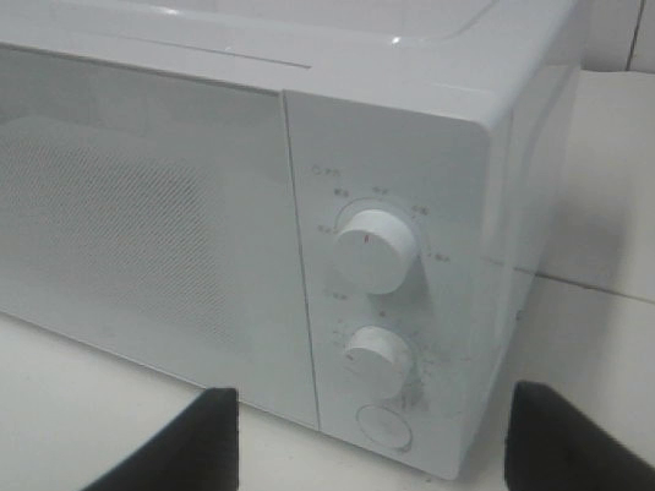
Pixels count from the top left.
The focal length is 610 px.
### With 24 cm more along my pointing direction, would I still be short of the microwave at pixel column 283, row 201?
no

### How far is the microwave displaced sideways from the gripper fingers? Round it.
4 cm left

